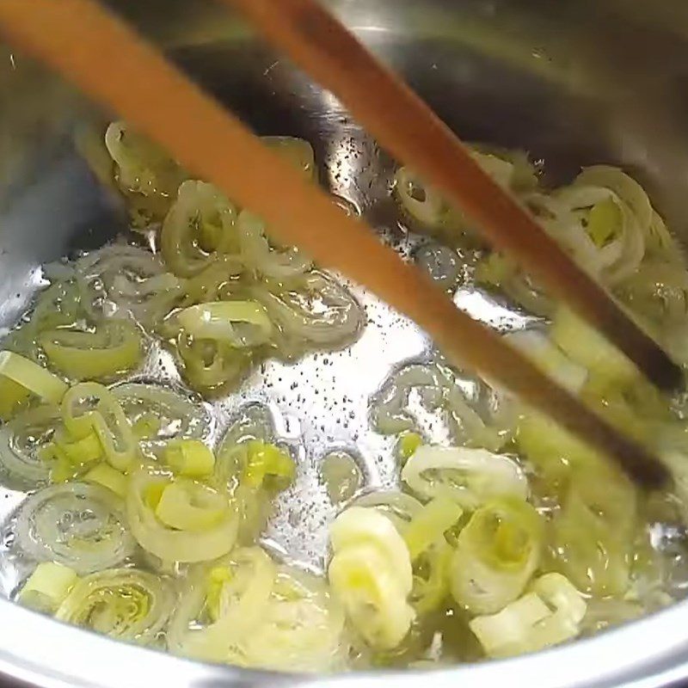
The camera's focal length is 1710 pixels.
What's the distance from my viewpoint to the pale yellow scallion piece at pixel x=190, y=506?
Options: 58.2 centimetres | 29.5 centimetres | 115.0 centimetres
29.5 centimetres
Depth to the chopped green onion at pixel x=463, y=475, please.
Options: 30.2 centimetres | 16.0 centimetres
30.2 centimetres
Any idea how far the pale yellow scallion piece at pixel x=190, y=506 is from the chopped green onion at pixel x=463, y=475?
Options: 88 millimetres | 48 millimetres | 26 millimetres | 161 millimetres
48 millimetres
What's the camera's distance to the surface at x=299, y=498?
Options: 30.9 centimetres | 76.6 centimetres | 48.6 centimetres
30.9 centimetres
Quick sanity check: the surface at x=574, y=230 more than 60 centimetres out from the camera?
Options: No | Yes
No
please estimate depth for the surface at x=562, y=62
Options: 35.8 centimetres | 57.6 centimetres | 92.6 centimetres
35.8 centimetres
